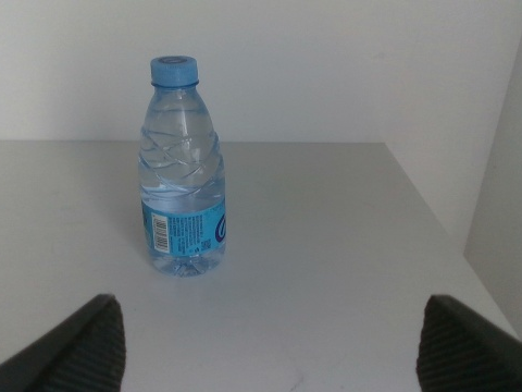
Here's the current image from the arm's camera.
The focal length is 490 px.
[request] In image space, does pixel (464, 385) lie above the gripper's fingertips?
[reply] no
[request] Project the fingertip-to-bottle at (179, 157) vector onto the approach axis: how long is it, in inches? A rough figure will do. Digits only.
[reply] 9
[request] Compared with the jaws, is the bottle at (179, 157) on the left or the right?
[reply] left
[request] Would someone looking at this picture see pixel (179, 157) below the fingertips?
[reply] no
